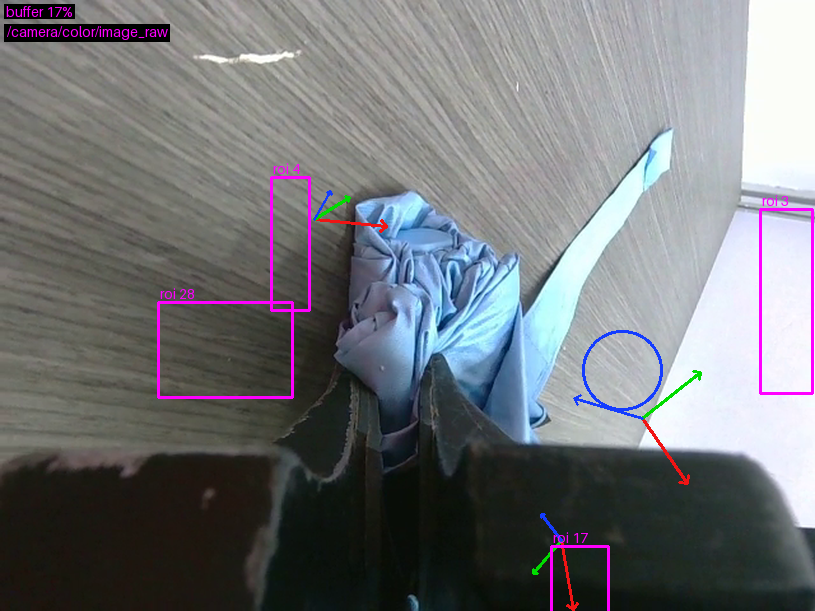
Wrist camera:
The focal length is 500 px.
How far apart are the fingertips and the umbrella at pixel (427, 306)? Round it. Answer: 0.03 m
